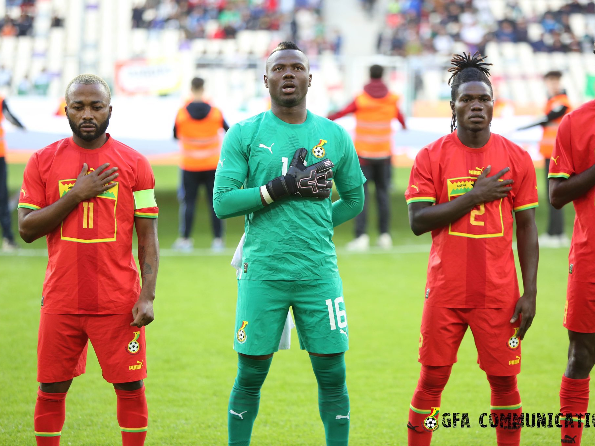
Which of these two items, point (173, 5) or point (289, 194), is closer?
point (289, 194)

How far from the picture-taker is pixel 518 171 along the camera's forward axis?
655 cm

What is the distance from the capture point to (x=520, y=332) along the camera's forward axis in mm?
6429

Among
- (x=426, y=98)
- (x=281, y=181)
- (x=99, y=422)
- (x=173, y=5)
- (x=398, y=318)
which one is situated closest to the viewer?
(x=281, y=181)

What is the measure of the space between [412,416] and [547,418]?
256 cm

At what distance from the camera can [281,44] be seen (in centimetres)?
662

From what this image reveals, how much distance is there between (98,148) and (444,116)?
856 inches

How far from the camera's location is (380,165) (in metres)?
20.1

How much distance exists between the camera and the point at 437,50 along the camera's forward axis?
154 ft

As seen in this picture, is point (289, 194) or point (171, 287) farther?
point (171, 287)

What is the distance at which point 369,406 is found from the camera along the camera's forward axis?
9.31 metres

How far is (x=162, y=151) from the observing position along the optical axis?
82.4ft

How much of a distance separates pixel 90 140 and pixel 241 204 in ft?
2.40

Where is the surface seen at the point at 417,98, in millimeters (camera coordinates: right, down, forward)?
(2395, -2483, 28364)

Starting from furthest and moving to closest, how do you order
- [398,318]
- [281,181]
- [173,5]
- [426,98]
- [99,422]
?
[173,5]
[426,98]
[398,318]
[99,422]
[281,181]

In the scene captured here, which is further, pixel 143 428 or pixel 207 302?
pixel 207 302

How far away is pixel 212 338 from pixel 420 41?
36.0 metres

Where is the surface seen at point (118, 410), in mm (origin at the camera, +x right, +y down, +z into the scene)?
(-817, 860, 6500)

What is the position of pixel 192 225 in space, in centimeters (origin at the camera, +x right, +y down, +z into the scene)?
(-169, 4, 2299)

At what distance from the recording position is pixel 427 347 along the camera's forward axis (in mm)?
6493

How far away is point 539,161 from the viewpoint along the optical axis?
32.3 metres

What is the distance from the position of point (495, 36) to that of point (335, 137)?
4105 cm

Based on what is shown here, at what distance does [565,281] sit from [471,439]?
854 centimetres
